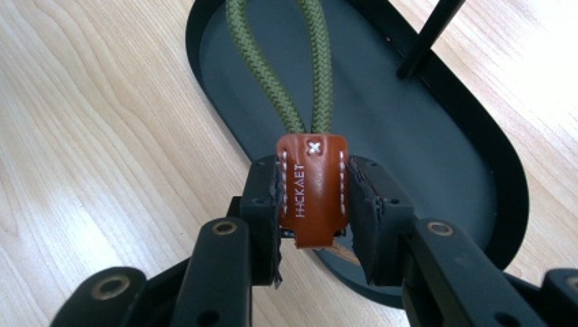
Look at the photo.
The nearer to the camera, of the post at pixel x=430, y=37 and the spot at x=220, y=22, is the post at pixel x=430, y=37.
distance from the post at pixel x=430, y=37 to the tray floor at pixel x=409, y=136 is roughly 7.2 centimetres
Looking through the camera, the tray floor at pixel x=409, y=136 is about 23.0 centimetres away.
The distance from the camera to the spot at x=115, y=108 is 24.7 centimetres.
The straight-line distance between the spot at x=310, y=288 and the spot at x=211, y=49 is 20.8 centimetres.
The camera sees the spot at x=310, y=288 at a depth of 21.4 centimetres.
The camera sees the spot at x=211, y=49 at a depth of 25.2 centimetres.
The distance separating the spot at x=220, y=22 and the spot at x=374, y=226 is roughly 24.2 centimetres.
